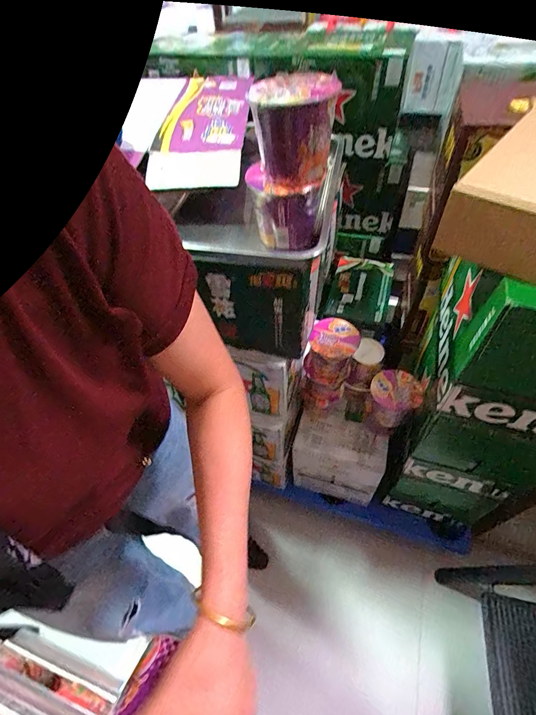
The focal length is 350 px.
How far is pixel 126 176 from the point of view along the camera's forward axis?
20.3cm

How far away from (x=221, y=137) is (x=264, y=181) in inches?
8.41

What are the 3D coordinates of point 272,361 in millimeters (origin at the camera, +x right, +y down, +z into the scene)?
(8, 7, 659)

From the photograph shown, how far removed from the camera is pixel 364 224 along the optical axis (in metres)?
1.152

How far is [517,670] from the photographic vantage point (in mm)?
841

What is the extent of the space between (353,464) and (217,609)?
0.660 meters

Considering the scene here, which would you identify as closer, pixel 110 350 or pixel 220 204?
pixel 110 350

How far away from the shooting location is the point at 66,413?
0.218m

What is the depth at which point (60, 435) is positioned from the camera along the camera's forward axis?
0.220 metres

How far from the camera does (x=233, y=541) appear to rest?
0.310 m

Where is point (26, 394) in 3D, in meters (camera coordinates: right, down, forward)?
(-0.136, 0.021, 0.198)

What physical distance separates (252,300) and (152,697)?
1.542 feet

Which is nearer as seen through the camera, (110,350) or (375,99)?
(110,350)

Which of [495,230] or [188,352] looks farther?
[495,230]

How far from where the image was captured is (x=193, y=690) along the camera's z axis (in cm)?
26.3

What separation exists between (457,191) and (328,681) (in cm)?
114.1

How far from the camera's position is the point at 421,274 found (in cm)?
104.1

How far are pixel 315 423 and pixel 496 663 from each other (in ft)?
2.377

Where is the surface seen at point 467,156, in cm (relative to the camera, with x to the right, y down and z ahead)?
(40.8, -41.0, 72.0)

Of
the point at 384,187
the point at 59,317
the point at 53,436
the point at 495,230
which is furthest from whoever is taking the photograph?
the point at 384,187

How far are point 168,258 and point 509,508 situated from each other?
99.4 cm

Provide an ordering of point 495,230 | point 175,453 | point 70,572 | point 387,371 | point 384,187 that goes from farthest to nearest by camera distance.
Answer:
point 384,187 → point 387,371 → point 175,453 → point 70,572 → point 495,230

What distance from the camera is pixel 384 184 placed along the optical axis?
1.043m
